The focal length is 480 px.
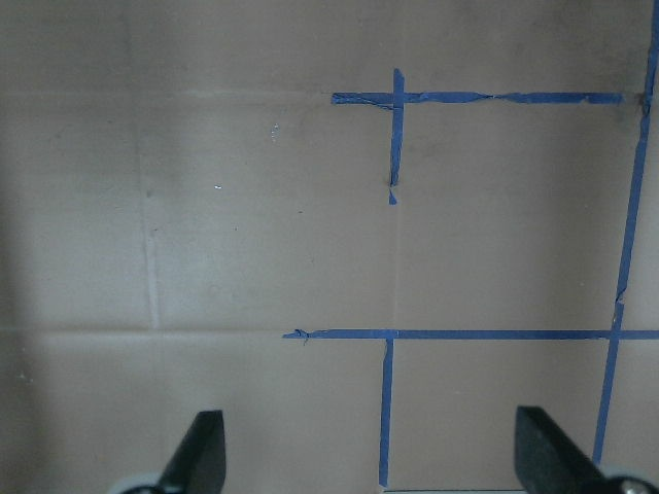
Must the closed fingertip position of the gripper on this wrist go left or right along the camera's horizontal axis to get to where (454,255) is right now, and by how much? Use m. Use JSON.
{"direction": "right", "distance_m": 0.113}

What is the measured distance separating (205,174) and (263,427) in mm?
283

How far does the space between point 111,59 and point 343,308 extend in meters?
0.329

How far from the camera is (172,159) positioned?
0.467 m

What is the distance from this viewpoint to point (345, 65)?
0.448 meters

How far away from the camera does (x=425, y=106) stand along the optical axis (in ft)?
1.496

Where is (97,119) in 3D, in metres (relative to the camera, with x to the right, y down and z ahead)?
(-0.225, -0.122, 0.459)

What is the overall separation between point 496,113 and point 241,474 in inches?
18.70

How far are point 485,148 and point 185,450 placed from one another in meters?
0.418

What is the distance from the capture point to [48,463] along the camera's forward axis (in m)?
0.543

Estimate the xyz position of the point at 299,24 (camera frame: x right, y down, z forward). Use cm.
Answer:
(-3.0, -20.5, 44.0)

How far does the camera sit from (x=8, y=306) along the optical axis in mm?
501

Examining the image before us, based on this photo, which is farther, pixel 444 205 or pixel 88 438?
pixel 88 438

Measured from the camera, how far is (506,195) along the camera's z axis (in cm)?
47.4

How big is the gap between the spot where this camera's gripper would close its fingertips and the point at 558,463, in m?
0.062

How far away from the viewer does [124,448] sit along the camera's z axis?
1.765 feet

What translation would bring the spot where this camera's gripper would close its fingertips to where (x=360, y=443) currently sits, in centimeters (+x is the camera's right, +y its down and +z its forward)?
(2.1, 16.2, 37.6)

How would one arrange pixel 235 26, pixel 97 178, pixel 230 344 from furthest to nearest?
pixel 230 344, pixel 97 178, pixel 235 26

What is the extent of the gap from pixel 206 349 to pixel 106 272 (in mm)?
130

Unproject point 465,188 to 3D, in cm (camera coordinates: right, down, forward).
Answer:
(13.3, -5.8, 47.3)

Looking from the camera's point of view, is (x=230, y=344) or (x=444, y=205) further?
(x=230, y=344)

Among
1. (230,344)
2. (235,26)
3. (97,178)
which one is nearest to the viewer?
(235,26)

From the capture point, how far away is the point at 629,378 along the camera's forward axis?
51.8 cm

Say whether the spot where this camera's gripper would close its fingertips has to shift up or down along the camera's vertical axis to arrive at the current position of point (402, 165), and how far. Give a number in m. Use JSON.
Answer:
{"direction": "up", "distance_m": 0.138}

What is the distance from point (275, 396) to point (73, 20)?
42.2 cm

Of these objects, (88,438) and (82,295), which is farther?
(88,438)

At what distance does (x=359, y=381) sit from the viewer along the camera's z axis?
519 millimetres
